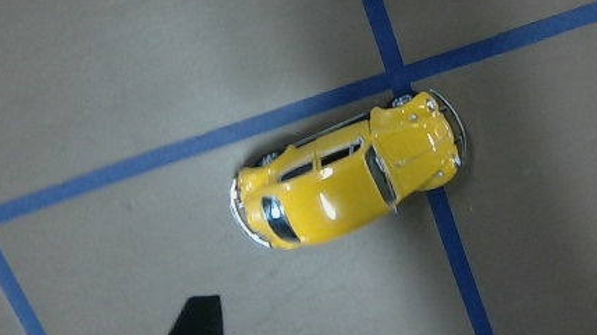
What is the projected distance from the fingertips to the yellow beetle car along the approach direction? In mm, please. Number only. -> 147
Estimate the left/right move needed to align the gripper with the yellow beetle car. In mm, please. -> left: 38
